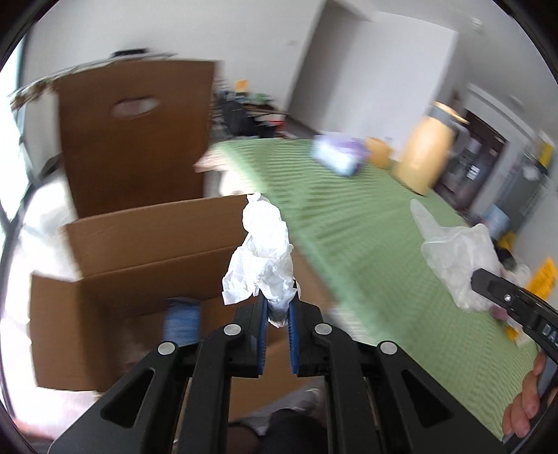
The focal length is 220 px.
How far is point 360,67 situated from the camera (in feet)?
7.776

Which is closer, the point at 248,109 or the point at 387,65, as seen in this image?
the point at 248,109

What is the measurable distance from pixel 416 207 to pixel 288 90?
260.1 centimetres

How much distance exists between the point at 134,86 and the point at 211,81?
0.176m

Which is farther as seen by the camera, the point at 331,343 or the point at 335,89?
the point at 335,89

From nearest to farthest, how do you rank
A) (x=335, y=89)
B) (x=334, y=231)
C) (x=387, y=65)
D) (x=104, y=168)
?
(x=334, y=231) → (x=104, y=168) → (x=387, y=65) → (x=335, y=89)

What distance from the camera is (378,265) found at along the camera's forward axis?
25.5cm

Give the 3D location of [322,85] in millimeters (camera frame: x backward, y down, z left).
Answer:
(-3017, -2571, -801)

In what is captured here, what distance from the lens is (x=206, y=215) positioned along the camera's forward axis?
0.278 metres

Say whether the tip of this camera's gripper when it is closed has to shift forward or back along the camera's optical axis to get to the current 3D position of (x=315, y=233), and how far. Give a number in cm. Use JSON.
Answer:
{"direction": "forward", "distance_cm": 13.3}

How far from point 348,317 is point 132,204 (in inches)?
19.32

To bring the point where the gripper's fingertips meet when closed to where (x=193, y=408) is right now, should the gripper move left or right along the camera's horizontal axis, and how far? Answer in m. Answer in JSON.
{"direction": "left", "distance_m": 0.023}

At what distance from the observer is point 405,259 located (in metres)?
0.282

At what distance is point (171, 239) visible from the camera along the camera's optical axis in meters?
0.258

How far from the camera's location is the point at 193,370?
67 millimetres

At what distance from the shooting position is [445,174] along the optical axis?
11.548ft

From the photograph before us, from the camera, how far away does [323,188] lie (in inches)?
14.20

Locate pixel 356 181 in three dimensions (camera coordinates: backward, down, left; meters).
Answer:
(-0.434, -0.115, -0.174)

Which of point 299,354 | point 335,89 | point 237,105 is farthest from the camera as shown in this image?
point 335,89

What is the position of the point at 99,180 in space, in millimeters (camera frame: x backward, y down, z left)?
(-332, -116, 376)

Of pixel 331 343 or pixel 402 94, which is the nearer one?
pixel 331 343

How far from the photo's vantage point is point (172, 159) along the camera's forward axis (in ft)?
1.403

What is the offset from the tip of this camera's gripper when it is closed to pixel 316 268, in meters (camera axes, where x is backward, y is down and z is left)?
(-0.103, 0.003, -0.045)

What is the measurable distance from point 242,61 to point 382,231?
94.32 inches

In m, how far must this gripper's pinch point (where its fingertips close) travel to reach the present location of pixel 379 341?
0.136

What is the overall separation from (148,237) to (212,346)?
0.734 feet

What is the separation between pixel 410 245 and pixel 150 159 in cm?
54.5
